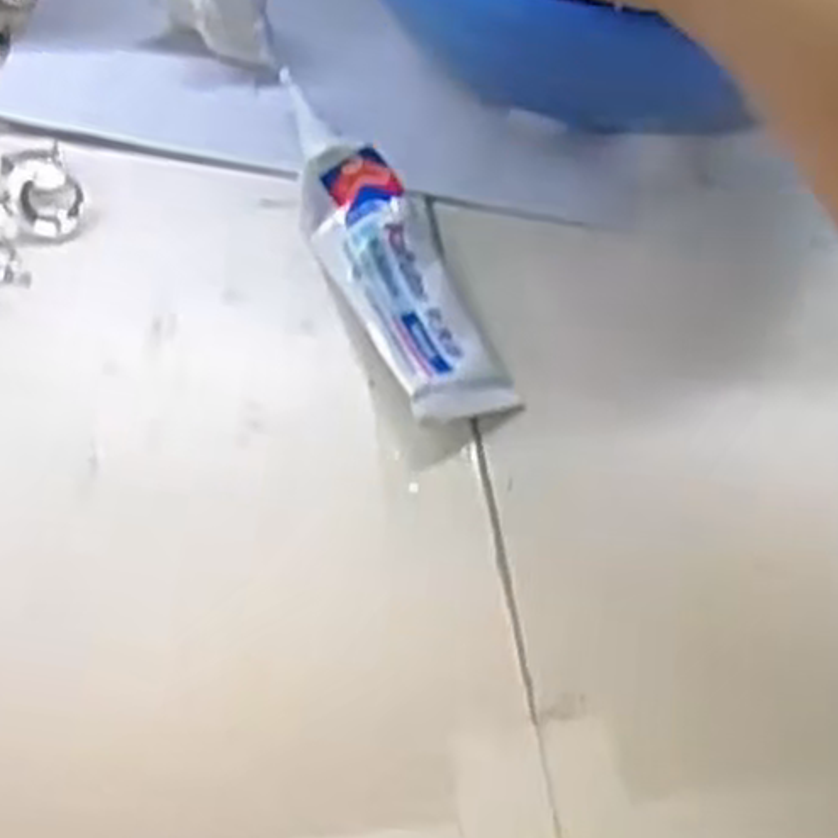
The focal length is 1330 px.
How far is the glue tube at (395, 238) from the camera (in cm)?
44.2
